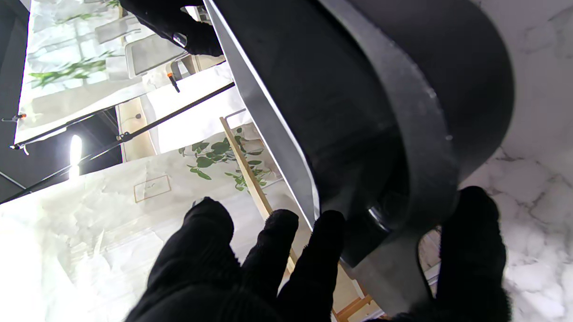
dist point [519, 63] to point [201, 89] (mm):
1608
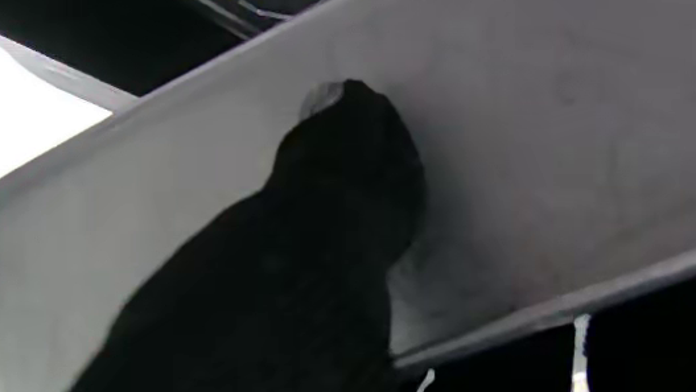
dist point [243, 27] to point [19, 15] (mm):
100
